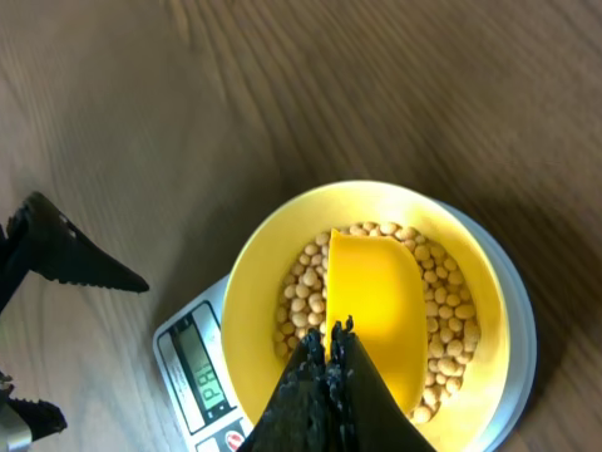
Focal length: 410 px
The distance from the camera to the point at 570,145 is 0.218m.
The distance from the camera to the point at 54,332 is 0.351m.
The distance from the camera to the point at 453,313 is 0.181m.
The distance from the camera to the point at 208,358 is 0.262m.
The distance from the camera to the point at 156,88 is 0.359m.
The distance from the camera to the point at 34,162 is 0.408m.
